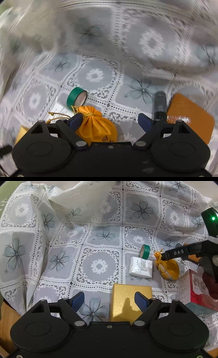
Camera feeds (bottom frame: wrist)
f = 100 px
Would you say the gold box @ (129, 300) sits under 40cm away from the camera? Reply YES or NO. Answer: YES.
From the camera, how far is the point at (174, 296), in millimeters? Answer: 229mm.
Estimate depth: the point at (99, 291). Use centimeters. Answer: 23.5cm.
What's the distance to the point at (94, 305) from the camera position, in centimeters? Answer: 21.3cm.
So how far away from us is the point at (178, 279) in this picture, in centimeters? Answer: 25.9cm.
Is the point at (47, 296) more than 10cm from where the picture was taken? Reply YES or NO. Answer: YES.
